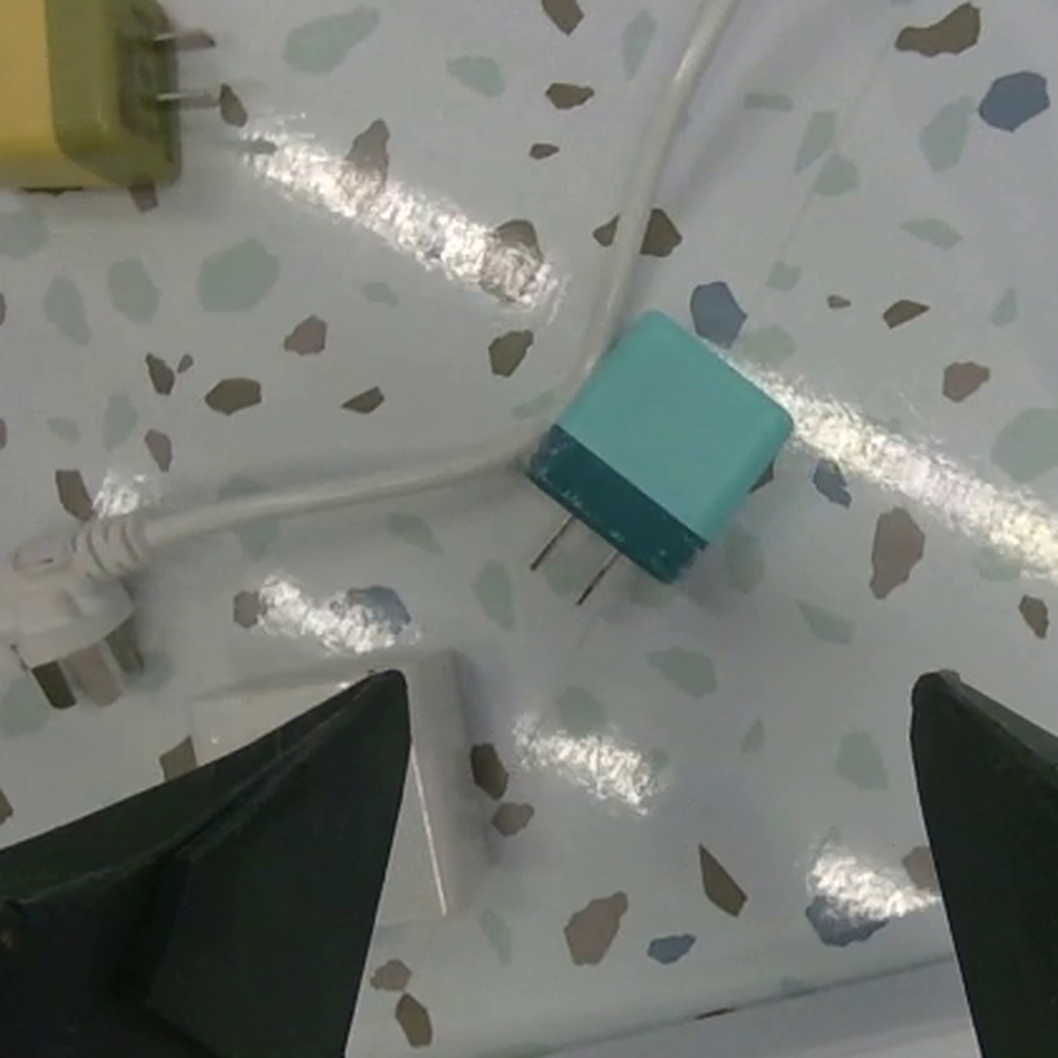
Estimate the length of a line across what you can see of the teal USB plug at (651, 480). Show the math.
Actual size ≈ 4.1 cm
Edge pixels: (563, 415), (721, 532)
Size in pixels = √((721 − 563)² + (532 − 415)²) = 197 px
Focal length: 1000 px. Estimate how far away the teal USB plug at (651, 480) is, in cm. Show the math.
Depth = focal length × actual size ÷ size in pixels = 1000 × 4.1 ÷ 197 = 20.8 cm
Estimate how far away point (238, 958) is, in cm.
8.9
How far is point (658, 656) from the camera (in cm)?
23.4
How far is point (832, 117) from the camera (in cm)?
22.3
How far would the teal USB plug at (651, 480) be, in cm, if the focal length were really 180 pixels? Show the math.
Depth = focal length × actual size ÷ size in pixels = 180 × 4.1 ÷ 197 = 3.7 cm
